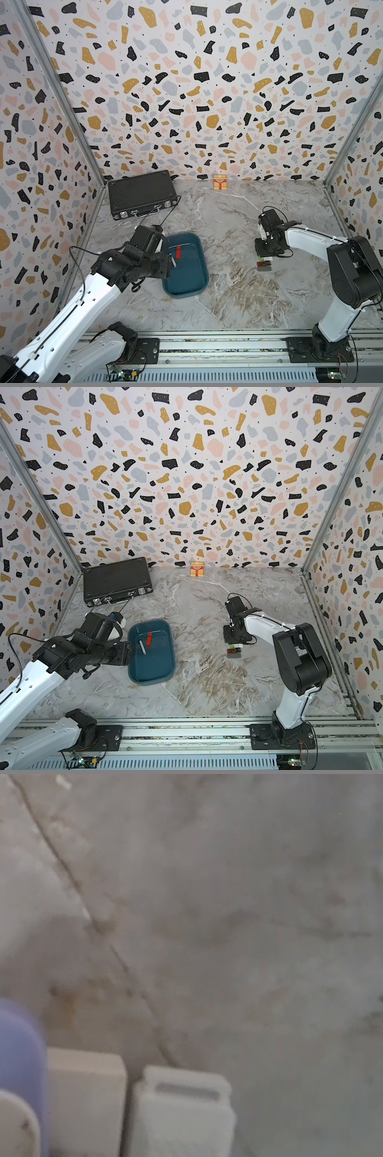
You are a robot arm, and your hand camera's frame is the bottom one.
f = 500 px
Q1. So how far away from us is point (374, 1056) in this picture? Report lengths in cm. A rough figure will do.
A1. 12 centimetres

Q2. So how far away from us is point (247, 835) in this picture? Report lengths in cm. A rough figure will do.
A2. 10 centimetres

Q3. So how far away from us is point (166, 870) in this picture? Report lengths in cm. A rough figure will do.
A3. 10 centimetres

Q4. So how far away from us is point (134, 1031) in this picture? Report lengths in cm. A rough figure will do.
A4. 10 centimetres

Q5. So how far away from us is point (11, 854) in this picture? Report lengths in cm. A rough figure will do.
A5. 9 centimetres

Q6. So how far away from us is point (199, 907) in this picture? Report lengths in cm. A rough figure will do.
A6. 10 centimetres

